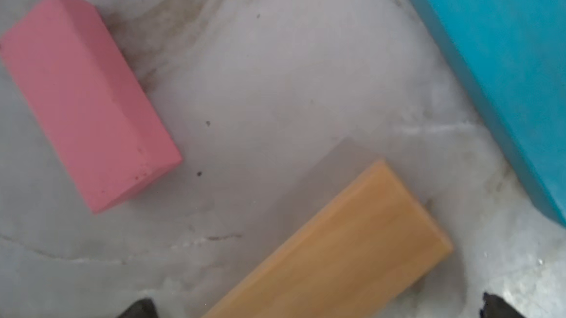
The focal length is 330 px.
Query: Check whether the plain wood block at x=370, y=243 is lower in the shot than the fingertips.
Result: No.
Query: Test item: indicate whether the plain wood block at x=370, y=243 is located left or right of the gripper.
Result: Should be right.
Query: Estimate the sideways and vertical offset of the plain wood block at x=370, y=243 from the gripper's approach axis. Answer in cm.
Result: It's 1.4 centimetres right and 2.1 centimetres up.
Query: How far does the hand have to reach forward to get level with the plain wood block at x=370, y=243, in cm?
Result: It's 0.5 centimetres.
